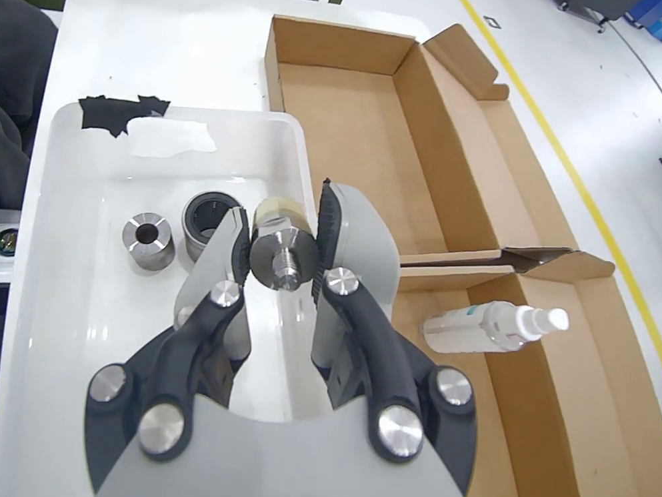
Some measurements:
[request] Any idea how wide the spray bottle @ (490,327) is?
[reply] 42 mm
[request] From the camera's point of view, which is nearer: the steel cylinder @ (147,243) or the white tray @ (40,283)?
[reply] The white tray
